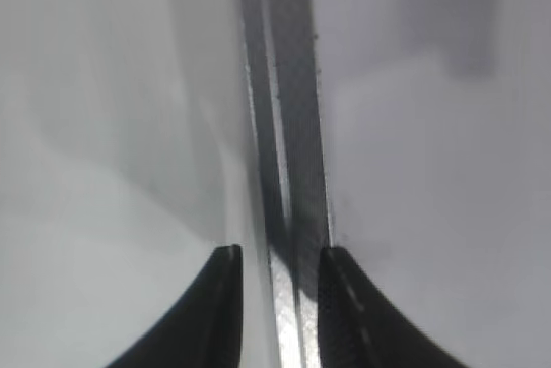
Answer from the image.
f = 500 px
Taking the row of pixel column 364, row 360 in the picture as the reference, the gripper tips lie above it.
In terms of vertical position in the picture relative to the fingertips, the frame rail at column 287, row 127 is further up.
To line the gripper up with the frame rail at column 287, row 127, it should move 0.00 metres to the right and 0.04 metres up.
